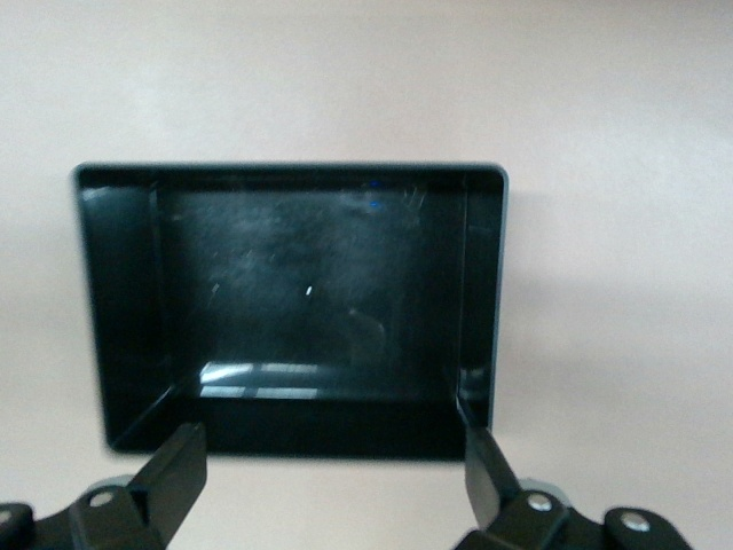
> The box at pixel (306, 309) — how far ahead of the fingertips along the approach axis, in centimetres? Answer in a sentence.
Along the tool axis, the box at pixel (306, 309) sits beyond the tool tip by 28.3 cm.
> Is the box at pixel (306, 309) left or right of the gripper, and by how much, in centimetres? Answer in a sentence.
I need to move sideways to line up with the box at pixel (306, 309), and the move is 5.0 cm left.
